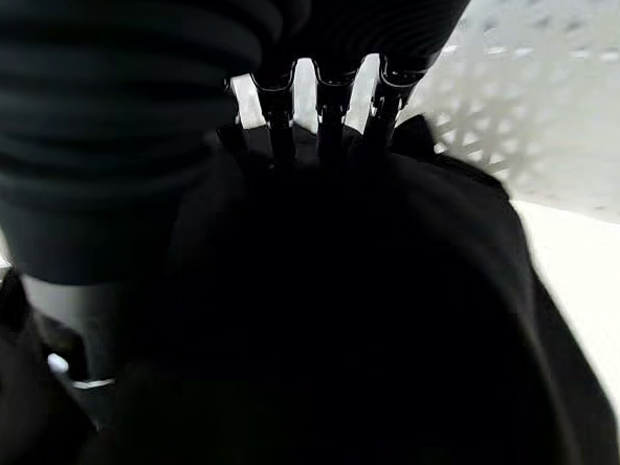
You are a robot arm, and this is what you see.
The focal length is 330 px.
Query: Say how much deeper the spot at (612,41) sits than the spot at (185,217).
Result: 51 millimetres
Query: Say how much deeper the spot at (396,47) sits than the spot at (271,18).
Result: 22 millimetres
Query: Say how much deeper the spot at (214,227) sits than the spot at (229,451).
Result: 35 millimetres
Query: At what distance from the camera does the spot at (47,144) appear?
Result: 54 millimetres
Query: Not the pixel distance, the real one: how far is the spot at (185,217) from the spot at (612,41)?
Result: 199 millimetres
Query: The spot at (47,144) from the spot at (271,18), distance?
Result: 44 millimetres
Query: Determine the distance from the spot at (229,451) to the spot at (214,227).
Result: 60 millimetres
